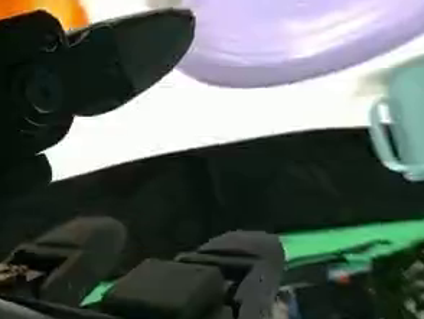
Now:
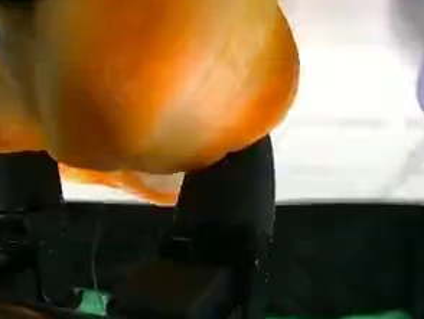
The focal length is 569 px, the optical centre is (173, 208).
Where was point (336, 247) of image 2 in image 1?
[145, 209]
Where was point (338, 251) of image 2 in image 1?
[147, 213]
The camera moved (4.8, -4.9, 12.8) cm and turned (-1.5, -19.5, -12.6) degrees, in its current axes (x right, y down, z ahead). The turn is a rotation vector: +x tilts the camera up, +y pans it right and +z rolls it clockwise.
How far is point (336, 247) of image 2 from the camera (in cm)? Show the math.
Match in image 1: (145, 209)
Lens distortion: small
Corrected for the turn = (145, 209) rotated by (1.5, 19.5, 12.6) degrees = (344, 209)
Disparity in y = 209 - 247 = -38 px
Pixels from centre = 209 - 208 = 1 px
Depth = (focal length * move down - pixels from centre * move ahead) / disparity = (569 * (-4.9) - 1 * 12.8) / (-38) = (-2788.1 - 12.8) / (-38) = -2800.9 / (-38) = 73.7 cm
